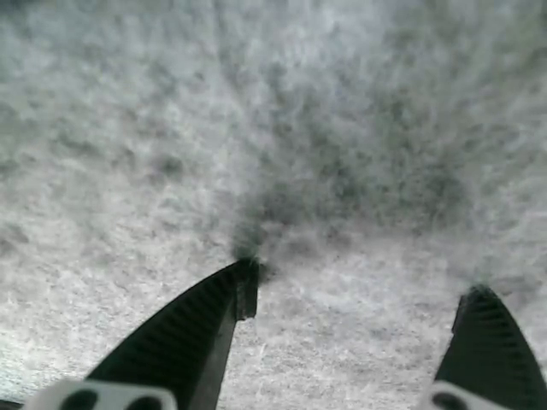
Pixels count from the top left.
Question: How far does pixel (38, 247) lie from the point of view of this shot? Tell me briefly.
Answer: Looking through the camera, pixel (38, 247) is about 115mm away.

Question: Out of pixel (359, 296) and pixel (85, 113), which is closer in? Tell me briefly.
Answer: In the depth comparison of pixel (359, 296) and pixel (85, 113), the closer one is pixel (85, 113).

Question: Looking at this photo, what's the depth of pixel (275, 288)? Tell me briefly.
Answer: The range from the camera to pixel (275, 288) is 117mm.

Question: How far is pixel (268, 14) from where the picture was taken? Tell me briefly.
Answer: In camera coordinates, pixel (268, 14) has a depth of 61mm.

Question: Camera distance of pixel (338, 143)? Tell me briefly.
Answer: The camera is separated from pixel (338, 143) by 77mm.

Question: Report the depth value at pixel (254, 362). Tell me briefly.
Answer: From the lens, pixel (254, 362) is about 158mm away.

Question: dist pixel (268, 14) to pixel (275, 288)? Tell me briefly.
Answer: Measured point to point, pixel (268, 14) and pixel (275, 288) are 78mm apart.

Question: how far pixel (38, 247) from pixel (254, 362)
Tell me briefly.
Answer: The actual distance between pixel (38, 247) and pixel (254, 362) is close to 91mm.

